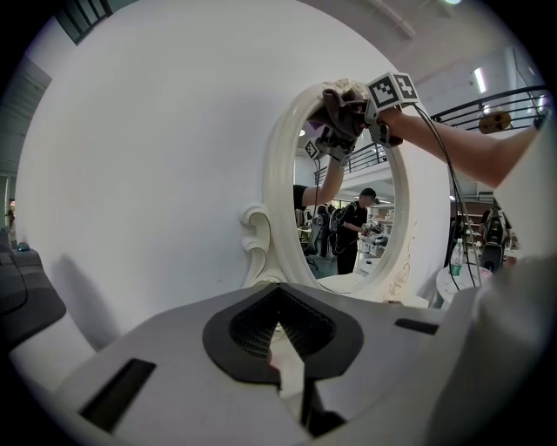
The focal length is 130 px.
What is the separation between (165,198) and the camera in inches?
8.00

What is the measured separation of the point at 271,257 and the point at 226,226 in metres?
0.107

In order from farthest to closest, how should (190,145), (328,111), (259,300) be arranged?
(328,111), (190,145), (259,300)

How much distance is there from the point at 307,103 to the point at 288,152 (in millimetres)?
142

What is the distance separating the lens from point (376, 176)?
141.37 inches

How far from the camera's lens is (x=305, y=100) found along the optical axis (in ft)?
0.744

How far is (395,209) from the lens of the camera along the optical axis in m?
0.398

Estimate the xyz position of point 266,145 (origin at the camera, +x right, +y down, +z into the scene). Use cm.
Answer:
(-2.3, -15.8, 24.9)

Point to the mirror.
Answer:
(348, 227)

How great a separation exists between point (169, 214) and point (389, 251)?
2.099ft

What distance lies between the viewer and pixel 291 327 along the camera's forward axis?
85mm

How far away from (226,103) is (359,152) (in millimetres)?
5212

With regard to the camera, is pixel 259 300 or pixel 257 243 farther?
pixel 257 243

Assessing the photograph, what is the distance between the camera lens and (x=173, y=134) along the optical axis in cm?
19.0

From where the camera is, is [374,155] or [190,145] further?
[374,155]

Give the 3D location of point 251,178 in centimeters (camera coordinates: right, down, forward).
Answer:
(-5.3, -8.6, 25.2)

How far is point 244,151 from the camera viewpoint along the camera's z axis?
240mm

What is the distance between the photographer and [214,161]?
22.5 cm
